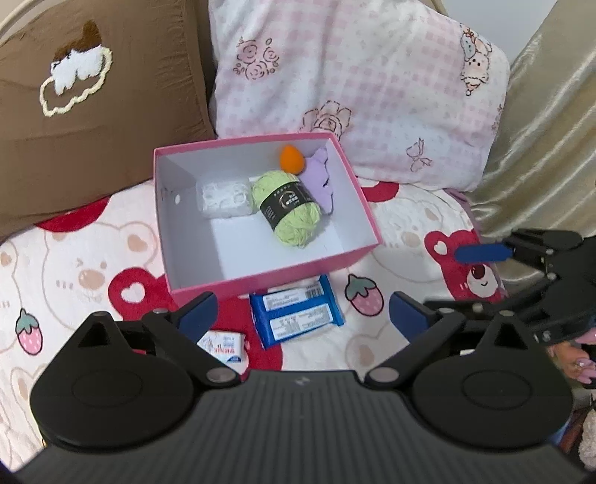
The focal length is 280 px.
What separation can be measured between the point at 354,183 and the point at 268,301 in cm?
22.1

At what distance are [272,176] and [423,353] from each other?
384 mm

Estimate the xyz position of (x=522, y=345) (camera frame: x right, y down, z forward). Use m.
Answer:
(0.071, 0.035, 0.063)

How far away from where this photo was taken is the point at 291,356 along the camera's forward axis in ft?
1.266

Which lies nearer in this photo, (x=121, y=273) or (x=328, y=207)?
(x=121, y=273)

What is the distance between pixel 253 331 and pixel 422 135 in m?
0.485

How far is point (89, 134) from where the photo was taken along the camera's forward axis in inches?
12.15

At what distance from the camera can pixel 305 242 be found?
1.435 ft

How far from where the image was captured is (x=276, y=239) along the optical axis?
45.9 centimetres

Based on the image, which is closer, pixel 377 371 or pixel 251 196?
pixel 377 371

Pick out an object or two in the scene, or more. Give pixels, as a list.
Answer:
- bedspread (56, 260)

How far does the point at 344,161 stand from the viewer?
43.3 centimetres

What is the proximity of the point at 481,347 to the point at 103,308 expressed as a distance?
1.449 feet

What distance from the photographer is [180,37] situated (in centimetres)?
29.5

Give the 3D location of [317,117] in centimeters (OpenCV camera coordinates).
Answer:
(3.0, -20.3, 45.4)

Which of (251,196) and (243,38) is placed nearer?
(243,38)

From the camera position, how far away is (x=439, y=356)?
72 mm

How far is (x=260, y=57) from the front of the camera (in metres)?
0.359
